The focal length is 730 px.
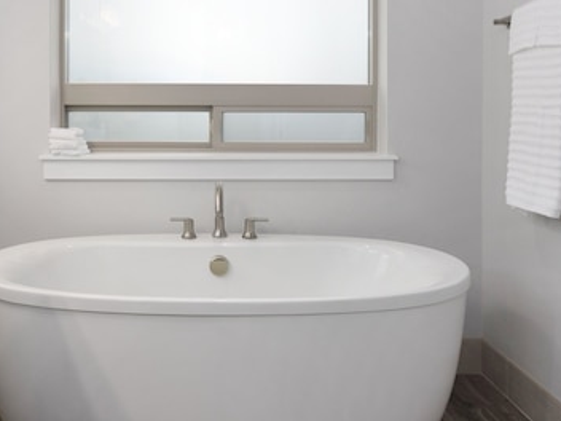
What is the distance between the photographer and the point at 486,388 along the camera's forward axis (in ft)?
10.2

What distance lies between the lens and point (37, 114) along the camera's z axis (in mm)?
3028

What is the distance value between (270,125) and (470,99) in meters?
0.86

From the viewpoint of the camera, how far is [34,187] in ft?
9.98

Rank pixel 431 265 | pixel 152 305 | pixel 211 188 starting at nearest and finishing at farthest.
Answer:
pixel 152 305, pixel 431 265, pixel 211 188

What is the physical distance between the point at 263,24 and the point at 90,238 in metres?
1.24

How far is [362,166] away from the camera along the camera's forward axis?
3.16m

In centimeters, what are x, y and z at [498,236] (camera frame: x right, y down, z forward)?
(88, 10, 311)

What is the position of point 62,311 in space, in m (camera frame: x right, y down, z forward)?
(-0.59, 0.28, 1.96)

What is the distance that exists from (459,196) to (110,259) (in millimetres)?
1503

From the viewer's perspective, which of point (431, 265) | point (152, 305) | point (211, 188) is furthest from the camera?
point (211, 188)

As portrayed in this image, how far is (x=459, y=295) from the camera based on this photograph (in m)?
2.24

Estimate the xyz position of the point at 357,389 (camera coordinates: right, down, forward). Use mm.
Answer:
(207, 489, 2052)

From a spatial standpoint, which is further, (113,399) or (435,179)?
(435,179)

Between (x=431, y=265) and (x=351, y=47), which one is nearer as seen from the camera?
(x=431, y=265)

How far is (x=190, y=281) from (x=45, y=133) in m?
0.90

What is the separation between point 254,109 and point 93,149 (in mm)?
744

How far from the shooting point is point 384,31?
3.19 m

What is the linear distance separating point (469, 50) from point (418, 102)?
31 centimetres

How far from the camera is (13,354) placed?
2.03 meters

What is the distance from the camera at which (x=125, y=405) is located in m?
1.97

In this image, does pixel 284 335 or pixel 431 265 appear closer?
pixel 284 335

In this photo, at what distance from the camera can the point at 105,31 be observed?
126 inches
